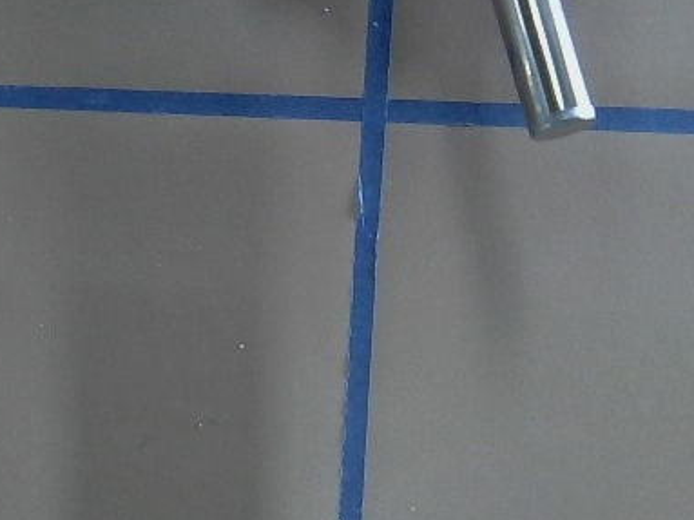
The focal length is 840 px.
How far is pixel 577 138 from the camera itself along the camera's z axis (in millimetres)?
358

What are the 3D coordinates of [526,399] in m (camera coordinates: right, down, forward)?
(0.076, 0.059, 0.361)

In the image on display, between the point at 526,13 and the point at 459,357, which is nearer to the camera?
the point at 526,13

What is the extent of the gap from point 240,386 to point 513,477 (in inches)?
4.86

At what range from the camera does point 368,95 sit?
35.9 centimetres

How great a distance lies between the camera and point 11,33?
0.362m

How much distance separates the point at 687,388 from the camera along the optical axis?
0.359m

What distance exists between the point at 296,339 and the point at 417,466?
0.075 meters

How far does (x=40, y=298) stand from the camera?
0.365 m

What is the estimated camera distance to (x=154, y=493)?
0.367 metres

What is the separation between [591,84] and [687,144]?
46 millimetres

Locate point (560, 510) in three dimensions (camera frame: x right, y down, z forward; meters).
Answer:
(0.091, 0.106, 0.362)

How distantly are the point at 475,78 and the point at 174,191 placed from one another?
0.451 feet

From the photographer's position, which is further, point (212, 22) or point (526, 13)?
point (212, 22)

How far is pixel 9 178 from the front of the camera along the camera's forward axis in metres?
0.364

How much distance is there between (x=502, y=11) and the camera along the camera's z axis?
0.252 metres

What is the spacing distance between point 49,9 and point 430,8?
0.166 m

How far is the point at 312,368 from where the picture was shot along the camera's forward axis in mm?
363

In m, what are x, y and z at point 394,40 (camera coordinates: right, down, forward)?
(0.020, -0.093, 0.358)

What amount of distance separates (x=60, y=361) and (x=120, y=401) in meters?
0.032
